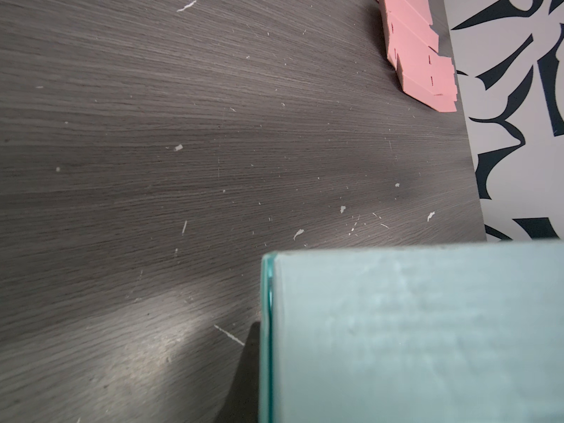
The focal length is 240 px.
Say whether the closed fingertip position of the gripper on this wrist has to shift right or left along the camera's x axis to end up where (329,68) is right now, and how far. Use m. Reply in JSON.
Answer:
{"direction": "right", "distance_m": 0.064}

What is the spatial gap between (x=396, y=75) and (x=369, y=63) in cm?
7.9

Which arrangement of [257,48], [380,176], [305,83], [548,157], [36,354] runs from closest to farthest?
[36,354] < [257,48] < [305,83] < [380,176] < [548,157]

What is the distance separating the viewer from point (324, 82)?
0.286 m

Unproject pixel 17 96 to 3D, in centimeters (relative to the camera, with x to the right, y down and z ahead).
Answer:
(-15.1, -6.2, 12.6)

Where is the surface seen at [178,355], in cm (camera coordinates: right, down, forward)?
(-7.4, 9.5, 16.8)

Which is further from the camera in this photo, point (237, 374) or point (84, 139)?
point (237, 374)

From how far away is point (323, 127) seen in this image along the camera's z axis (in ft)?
0.915

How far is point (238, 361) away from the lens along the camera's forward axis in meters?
0.195

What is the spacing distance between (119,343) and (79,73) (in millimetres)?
163

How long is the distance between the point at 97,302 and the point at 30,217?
58mm

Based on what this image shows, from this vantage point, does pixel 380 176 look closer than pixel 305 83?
No

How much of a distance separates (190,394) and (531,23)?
886 millimetres

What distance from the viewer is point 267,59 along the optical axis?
0.775 ft

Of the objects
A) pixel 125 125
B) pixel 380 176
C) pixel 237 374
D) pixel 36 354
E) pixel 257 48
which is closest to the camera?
pixel 36 354

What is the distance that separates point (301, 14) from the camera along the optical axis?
0.272 m

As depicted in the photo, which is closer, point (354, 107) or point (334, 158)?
point (334, 158)

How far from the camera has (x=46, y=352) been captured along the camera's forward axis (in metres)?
0.128

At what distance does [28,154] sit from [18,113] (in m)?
0.022

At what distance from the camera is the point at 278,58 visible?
0.245m

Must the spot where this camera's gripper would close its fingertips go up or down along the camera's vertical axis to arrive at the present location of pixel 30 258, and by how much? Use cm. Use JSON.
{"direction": "up", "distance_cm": 2.3}

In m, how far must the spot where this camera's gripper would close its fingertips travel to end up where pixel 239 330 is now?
0.115

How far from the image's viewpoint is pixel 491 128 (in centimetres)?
61.2

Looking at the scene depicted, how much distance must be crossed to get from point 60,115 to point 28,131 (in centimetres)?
1.8

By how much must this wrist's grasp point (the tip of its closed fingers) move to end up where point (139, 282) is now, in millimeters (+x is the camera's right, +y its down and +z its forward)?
(-91, -2, 60)

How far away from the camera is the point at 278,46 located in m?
0.246

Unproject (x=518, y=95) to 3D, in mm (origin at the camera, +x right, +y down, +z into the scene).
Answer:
(552, -256, 568)
